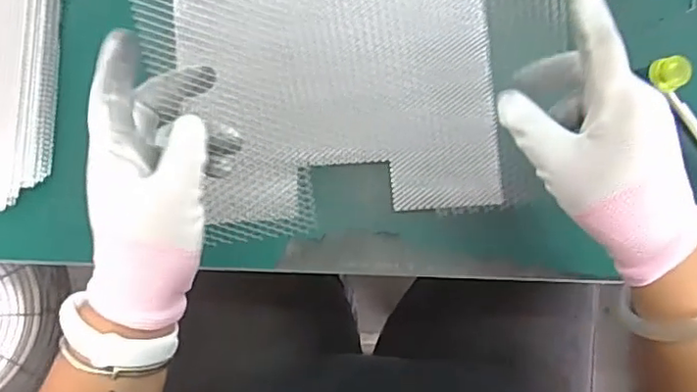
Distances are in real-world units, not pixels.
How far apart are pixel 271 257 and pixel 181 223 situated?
0.134 metres

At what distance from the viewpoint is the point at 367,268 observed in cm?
47.7

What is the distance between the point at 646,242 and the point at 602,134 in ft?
0.209

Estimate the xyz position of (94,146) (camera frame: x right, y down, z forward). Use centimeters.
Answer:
(-14.2, -2.7, 34.9)

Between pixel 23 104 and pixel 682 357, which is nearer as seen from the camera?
pixel 682 357

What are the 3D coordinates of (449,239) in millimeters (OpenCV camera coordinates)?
(83, 36, 479)

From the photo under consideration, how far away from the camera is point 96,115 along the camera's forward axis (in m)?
0.351

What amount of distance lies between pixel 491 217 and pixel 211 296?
0.302 metres

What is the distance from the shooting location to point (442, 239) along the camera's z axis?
18.88 inches

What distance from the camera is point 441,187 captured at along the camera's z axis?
47.9 centimetres

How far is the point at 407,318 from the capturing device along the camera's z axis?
68.6 centimetres

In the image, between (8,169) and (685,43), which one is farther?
(685,43)

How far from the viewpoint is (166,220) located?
34.3 cm

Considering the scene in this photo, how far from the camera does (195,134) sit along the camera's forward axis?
14.37 inches

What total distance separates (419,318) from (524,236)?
23.8 centimetres

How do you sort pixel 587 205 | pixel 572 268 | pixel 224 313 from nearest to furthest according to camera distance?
pixel 587 205 → pixel 572 268 → pixel 224 313

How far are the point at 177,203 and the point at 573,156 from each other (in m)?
0.227

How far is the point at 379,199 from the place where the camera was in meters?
0.478

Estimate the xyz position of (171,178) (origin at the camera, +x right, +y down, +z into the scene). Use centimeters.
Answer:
(-9.9, -0.9, 34.8)

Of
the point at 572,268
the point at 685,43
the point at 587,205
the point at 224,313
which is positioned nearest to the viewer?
the point at 587,205

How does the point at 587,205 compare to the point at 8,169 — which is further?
the point at 8,169

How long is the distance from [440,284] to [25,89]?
17.17 inches

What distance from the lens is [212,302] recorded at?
1.997 feet
